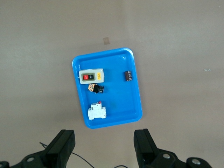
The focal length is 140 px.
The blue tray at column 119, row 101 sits 63.3 cm from the camera.
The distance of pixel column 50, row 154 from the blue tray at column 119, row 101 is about 48.9 cm.
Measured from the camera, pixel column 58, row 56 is 59.8 cm away.
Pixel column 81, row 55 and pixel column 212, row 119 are 68.8 cm apart.
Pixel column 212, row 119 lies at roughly 65.2 cm from the camera.
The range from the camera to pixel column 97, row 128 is 62.7 cm.
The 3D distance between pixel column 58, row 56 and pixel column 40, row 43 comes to 9.8 cm.
